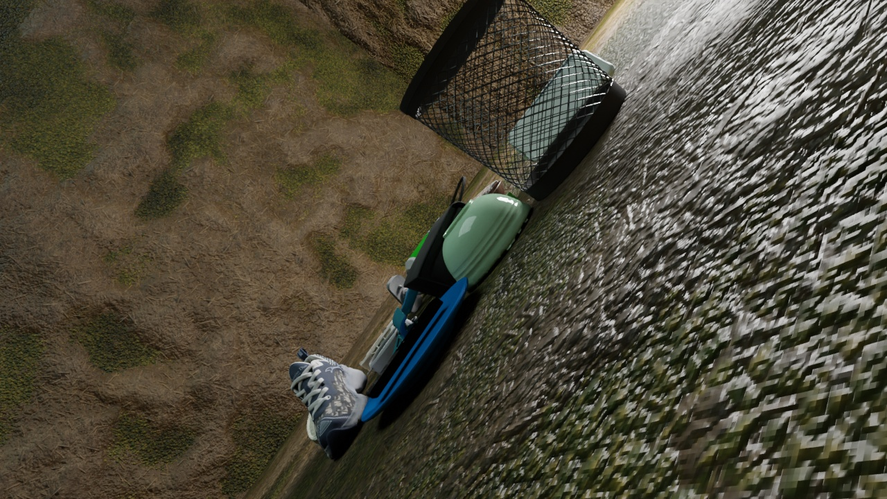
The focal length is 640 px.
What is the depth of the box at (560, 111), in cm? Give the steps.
Edges: (599, 56), (518, 152)
Actual size across the view ≈ 22.2 cm
Apparent size = √((599 - 518)² + (152 - 56)²) = 126 px
Depth = focal length · actual size / apparent size = 640 · 22.2 / 126 = 112.8 cm
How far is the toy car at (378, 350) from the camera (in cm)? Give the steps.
Edges: (397, 329), (368, 370)
Actual size across the view ≈ 10.0 cm
Apparent size = √((397 - 368)² + (370 - 329)²) = 50 px
Depth = focal length · actual size / apparent size = 640 · 10.0 / 50 = 128.0 cm
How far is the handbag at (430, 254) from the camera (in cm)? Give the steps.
Edges: (464, 178), (405, 287)
Actual size across the view ≈ 20.5 cm
Apparent size = √((464 - 405)² + (287 - 178)²) = 124 px
Depth = focal length · actual size / apparent size = 640 · 20.5 / 124 = 105.8 cm
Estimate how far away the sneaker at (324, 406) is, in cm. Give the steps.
Edges: (330, 359), (330, 458)
Actual size across the view ≈ 16.3 cm
Apparent size = 458 - 359 = 99 px
Depth = focal length · actual size / apparent size = 640 · 16.3 / 99 = 105.4 cm
